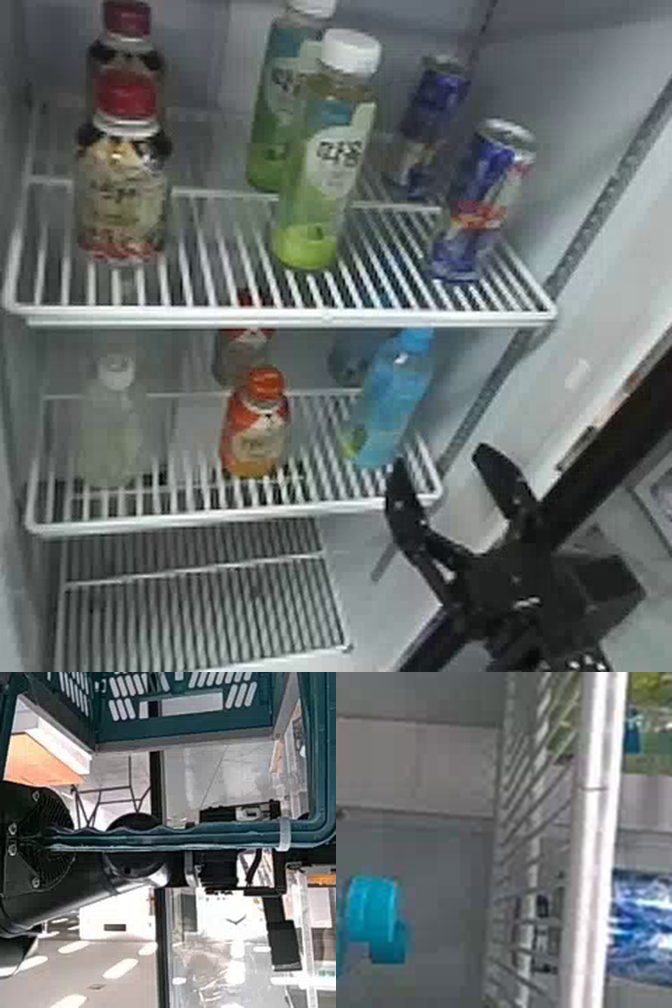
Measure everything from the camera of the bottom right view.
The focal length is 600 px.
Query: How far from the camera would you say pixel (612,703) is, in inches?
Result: about 8.9 inches
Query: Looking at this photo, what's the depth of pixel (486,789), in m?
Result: about 0.560 meters
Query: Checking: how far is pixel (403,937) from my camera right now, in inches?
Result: about 15.4 inches
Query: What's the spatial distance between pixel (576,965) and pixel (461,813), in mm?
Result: about 356 millimeters
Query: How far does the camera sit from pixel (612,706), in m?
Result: about 0.226 meters
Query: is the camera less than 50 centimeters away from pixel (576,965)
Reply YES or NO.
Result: YES
